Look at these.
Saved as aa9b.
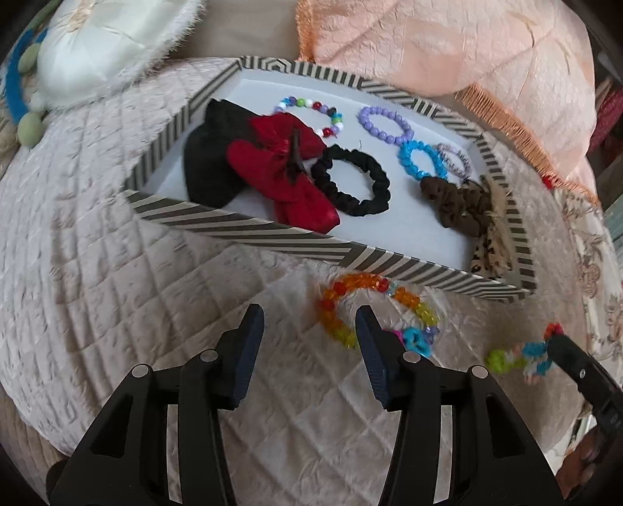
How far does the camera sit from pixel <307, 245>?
13cm
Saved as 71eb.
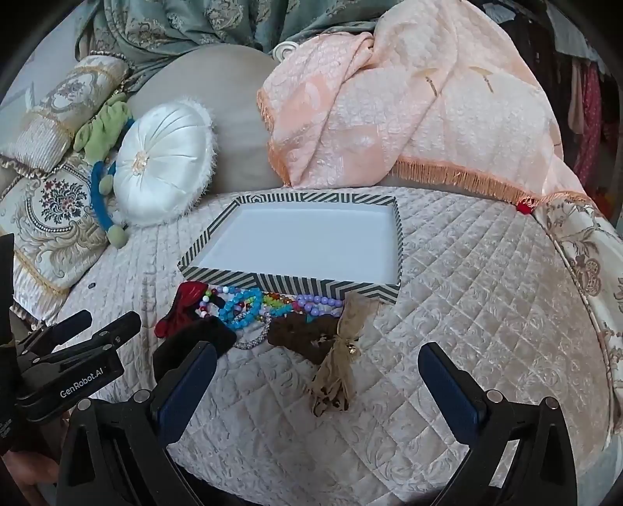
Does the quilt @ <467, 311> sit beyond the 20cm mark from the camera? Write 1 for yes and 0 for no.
1
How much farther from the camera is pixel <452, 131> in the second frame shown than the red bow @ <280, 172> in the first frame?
26cm
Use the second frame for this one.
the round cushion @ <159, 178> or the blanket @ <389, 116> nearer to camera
the blanket
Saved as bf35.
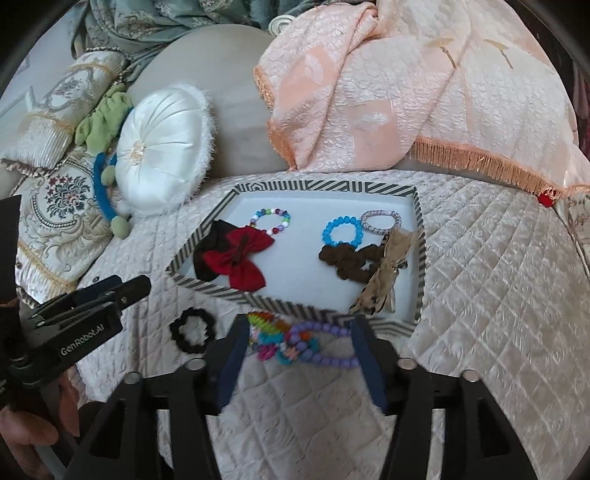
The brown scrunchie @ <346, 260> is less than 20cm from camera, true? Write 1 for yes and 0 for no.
0
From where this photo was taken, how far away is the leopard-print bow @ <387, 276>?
21cm
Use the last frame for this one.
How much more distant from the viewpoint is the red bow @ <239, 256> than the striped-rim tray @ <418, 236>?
4cm
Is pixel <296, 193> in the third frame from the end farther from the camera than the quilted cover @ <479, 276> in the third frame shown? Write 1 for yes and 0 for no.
0
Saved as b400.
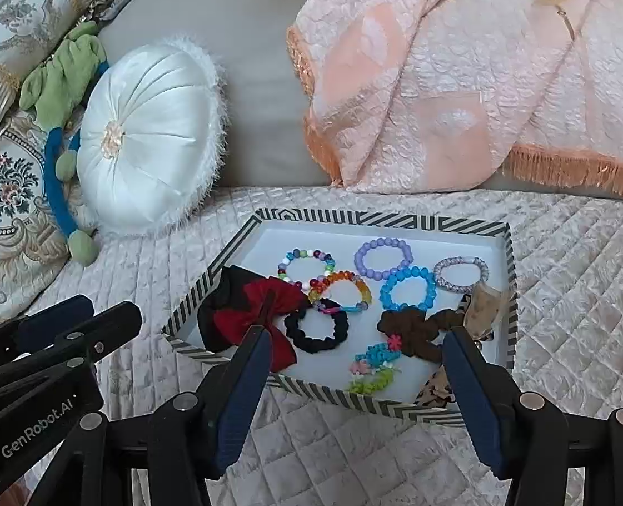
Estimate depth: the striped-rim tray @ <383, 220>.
40cm
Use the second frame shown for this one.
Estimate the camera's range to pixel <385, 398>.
20cm
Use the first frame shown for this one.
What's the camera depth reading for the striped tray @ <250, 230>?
13cm
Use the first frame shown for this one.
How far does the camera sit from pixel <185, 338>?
12cm
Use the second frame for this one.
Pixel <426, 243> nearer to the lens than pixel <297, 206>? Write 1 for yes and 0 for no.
1
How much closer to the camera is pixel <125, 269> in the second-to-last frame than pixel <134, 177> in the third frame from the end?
9cm
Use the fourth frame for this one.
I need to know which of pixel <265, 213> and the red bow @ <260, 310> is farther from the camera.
pixel <265, 213>
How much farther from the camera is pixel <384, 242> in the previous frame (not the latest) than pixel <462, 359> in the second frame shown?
6cm
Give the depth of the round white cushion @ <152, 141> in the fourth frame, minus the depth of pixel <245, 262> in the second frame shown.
13cm
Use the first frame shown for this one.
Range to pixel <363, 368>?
13cm
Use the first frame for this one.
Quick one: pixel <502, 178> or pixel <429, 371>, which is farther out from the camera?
pixel <502, 178>
